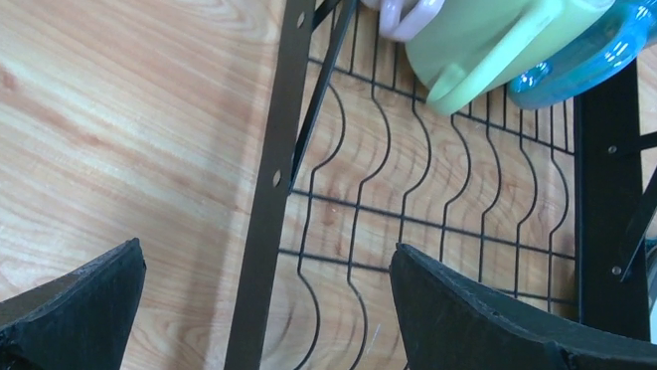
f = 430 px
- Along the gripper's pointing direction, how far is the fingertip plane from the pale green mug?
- 5.9 inches
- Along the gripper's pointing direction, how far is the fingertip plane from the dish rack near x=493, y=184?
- 6.1 inches
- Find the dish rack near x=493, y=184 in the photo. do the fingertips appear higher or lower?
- Lower
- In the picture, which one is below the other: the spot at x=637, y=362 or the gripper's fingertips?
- The spot at x=637, y=362
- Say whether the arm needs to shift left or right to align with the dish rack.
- Right
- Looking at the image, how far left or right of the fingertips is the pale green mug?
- 5.5 inches right
